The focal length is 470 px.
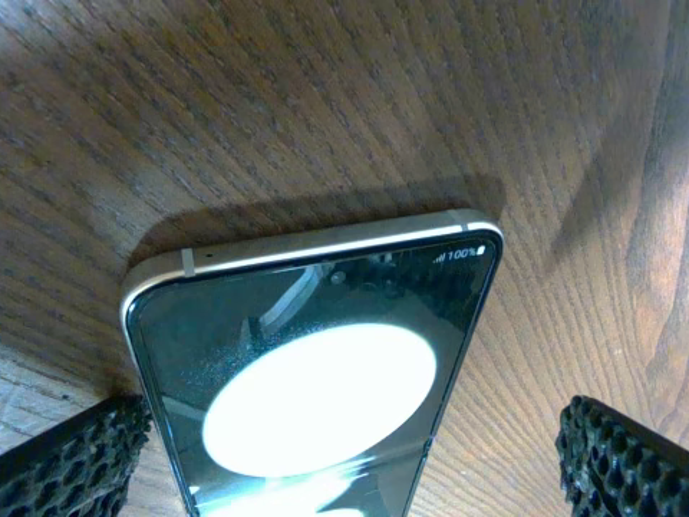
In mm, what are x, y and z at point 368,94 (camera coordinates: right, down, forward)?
(4, -26, 72)

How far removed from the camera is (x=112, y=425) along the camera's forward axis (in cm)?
9.0

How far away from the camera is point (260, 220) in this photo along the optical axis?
0.08 m

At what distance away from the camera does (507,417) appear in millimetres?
166

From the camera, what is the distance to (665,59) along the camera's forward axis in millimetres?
89

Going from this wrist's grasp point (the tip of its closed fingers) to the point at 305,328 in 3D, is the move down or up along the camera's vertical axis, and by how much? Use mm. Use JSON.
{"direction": "up", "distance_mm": 21}

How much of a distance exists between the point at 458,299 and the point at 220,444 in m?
0.06

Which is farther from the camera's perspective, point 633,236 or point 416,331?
point 633,236

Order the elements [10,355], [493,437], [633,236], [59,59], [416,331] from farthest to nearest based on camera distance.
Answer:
[493,437]
[633,236]
[416,331]
[10,355]
[59,59]

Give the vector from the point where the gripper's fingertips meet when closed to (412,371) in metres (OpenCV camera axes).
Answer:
(0.016, -0.007, 0.017)

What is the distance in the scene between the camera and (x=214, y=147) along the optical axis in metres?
0.07

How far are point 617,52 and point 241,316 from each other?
8.3 cm

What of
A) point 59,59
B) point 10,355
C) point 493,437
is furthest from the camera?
point 493,437

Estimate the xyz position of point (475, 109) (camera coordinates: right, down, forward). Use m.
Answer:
(0.023, -0.026, 0.081)

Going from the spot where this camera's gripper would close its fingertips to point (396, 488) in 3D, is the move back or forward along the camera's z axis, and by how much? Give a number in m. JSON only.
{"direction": "forward", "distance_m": 0.060}

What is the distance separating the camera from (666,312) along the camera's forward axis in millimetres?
160

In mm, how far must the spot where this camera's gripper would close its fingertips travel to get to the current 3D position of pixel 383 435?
37

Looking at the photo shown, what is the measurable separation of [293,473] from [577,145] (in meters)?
0.10

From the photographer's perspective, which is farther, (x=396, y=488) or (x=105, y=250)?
(x=396, y=488)

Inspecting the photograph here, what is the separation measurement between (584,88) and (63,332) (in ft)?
0.34

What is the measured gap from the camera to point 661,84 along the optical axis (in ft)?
0.30

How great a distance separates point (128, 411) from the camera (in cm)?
9.3

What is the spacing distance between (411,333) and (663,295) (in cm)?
10.3

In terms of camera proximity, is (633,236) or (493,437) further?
(493,437)

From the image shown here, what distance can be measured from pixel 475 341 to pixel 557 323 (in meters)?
0.03

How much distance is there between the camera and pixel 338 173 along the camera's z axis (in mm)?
79

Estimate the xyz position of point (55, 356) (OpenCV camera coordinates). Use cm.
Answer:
(-5.1, 1.7, 8.2)
